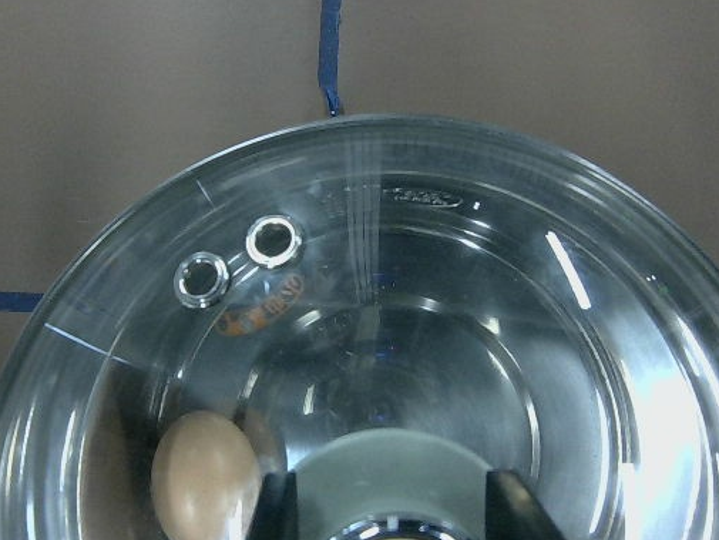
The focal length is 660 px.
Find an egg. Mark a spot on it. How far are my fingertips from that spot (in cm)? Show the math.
Where the fingertips would meet: pixel (392, 512), depth ≈ 16.0 cm
Egg: pixel (204, 462), depth ≈ 25.2 cm
Ahead = object depth − fingertip depth = 25.2 − 16.0 = 9.2 cm
Right of the fingertips ≈ -6.6 cm
Down from the fingertips ≈ 1.6 cm
Distance = √(ahead² + right² + down²) = √(9.2² + (-6.6)² + 1.6²) = 11.4 cm
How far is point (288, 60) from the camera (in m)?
0.339
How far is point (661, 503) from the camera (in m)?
0.224
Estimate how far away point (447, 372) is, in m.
0.285
